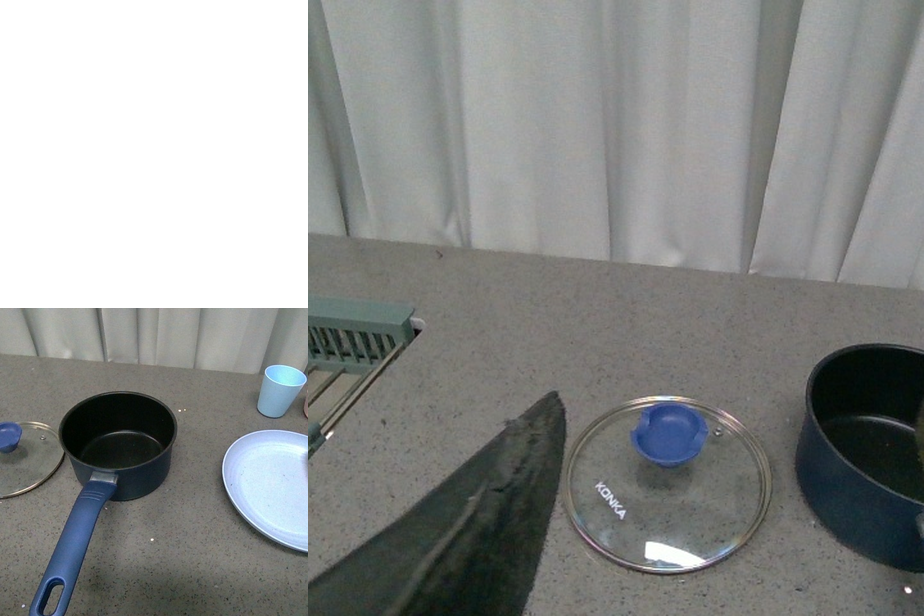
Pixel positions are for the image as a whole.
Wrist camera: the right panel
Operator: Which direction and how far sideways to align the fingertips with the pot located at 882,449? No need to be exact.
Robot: Right 0.17 m.
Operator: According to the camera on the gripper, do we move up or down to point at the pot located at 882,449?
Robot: Down.
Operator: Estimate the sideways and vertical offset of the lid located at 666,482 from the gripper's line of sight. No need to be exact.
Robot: Left 0.03 m / down 0.26 m.
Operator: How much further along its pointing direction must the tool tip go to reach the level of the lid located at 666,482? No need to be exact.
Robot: 0.22 m.
